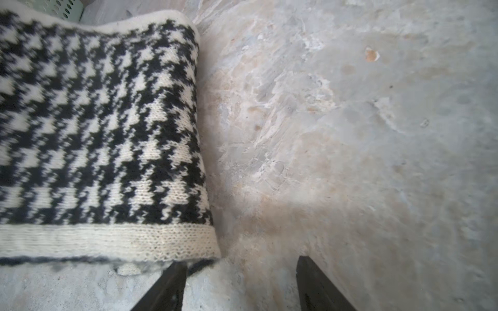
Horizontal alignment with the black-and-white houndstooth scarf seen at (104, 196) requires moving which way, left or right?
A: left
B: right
A: left

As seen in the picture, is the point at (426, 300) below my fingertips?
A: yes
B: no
A: yes

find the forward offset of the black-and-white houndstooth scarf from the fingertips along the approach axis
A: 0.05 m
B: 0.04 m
B: 0.04 m

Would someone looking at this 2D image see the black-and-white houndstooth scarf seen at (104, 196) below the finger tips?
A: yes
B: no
B: no

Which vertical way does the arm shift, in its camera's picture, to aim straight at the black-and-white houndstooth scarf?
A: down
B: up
B: up

